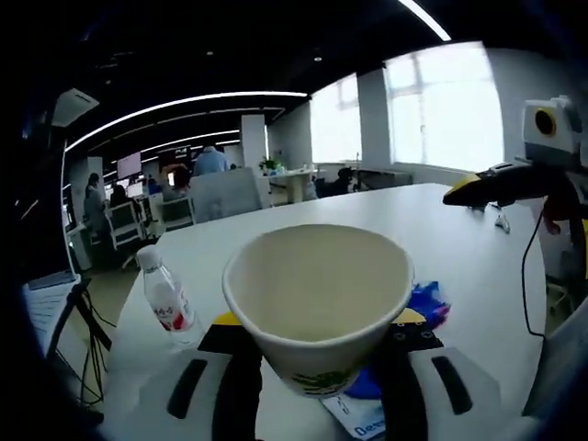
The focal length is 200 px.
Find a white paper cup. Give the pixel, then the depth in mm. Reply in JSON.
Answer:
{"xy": [317, 303], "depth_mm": 119}

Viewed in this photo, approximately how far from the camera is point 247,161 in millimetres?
5228

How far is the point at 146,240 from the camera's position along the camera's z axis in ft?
7.274

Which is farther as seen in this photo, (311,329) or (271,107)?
(271,107)

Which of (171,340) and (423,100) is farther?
(423,100)

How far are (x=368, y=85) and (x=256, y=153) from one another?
3.791 metres

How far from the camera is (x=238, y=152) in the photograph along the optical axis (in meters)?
5.578

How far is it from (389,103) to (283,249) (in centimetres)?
316.9

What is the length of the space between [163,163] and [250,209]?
2.449m

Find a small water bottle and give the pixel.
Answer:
[167, 301]

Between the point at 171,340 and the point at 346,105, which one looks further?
the point at 346,105

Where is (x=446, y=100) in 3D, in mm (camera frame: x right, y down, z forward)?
(1672, -1576, 1614)

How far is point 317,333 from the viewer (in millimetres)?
121

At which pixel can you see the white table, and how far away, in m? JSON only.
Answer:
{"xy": [386, 216], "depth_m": 0.782}

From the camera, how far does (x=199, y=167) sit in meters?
2.065

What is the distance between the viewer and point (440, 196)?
1131mm

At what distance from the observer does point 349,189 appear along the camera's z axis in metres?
2.927

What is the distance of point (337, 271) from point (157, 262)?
0.717 feet

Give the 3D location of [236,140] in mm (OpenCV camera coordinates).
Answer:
(-2437, -2773, 5474)

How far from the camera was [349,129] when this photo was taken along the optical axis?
332.4 centimetres
